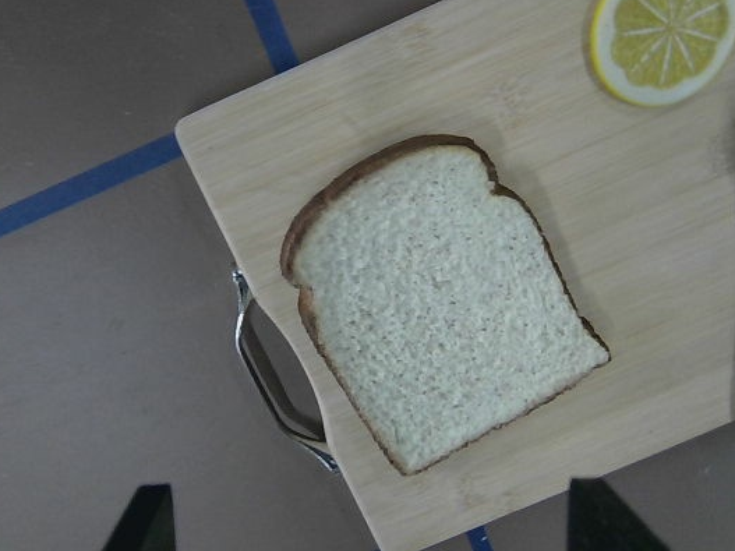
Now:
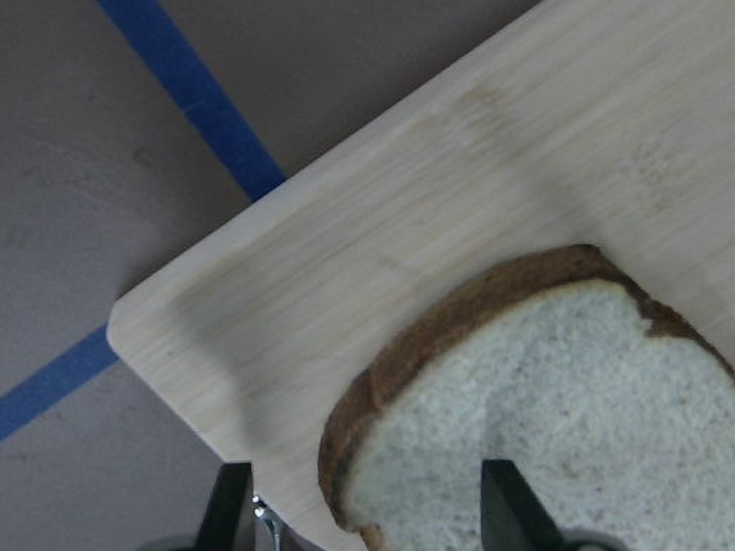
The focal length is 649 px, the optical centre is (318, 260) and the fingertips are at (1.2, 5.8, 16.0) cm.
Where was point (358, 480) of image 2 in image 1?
[305, 251]
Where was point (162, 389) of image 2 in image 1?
[198, 172]
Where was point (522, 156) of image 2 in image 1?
[436, 72]
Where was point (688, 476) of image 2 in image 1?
[511, 308]
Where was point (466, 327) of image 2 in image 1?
[385, 159]
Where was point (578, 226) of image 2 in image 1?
[463, 125]
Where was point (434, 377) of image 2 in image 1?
[362, 190]
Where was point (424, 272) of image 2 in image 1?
[369, 132]
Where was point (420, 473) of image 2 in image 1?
[343, 258]
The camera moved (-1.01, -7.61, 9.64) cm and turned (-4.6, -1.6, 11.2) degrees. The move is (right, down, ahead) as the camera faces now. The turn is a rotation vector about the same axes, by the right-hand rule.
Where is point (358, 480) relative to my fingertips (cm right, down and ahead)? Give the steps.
Match in image 1: (305, 251)
Lens distortion: small
With the camera's turn undone = (305, 251) rotated by (4.6, 1.6, -11.2) degrees = (316, 200)
Shift in y = 200 − 480 = -280 px
Pixels from centre = 200 − 260 = -60 px
Depth = (focal length × move down − pixels from centre × move ahead) ÷ shift = (649 × (-7.61) − (-60) × 9.64) ÷ (-280) = (-4938.89 − (-578.4)) ÷ (-280) = -4360.49 ÷ (-280) = 15.6 cm
Right of the camera = (x − centre x) × depth ÷ focal length = (358 − 318) × 15.6 ÷ 649 = 1.0 cm
Down from the camera = (y − centre y) × depth ÷ focal length = (480 − 260) × 15.6 ÷ 649 = 5.3 cm
From the fingertips = (right, down, depth) − fingertips = (1.0, 5.3, 15.6) − (1.2, 5.8, 16.0) = (-0.2, -0.5, -0.4) cm
Between the fingers? yes
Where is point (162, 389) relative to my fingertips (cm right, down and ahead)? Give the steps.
Match in image 1: (198, 172)
Lens distortion: small
With the camera's turn undone = (198, 172) rotated by (4.6, 1.6, -11.2) degrees = (195, 143)
Shift in y = 143 − 389 = -246 px
Pixels from centre = 143 − 260 = -117 px
Depth = (focal length × move down − pixels from centre × move ahead) ÷ shift = (649 × (-7.61) − (-117) × 9.64) ÷ (-246) = (-4938.89 − (-1127.88)) ÷ (-246) = -3811.01 ÷ (-246) = 15.5 cm
Right of the camera = (x − centre x) × depth ÷ focal length = (162 − 318) × 15.5 ÷ 649 = -3.7 cm
Down from the camera = (y − centre y) × depth ÷ focal length = (389 − 260) × 15.5 ÷ 649 = 3.1 cm
From the fingertips = (right, down, depth) − fingertips = (-3.7, 3.1, 15.5) − (1.2, 5.8, 16.0) = (-4.9, -2.7, -0.5) cm
Between the fingers? no
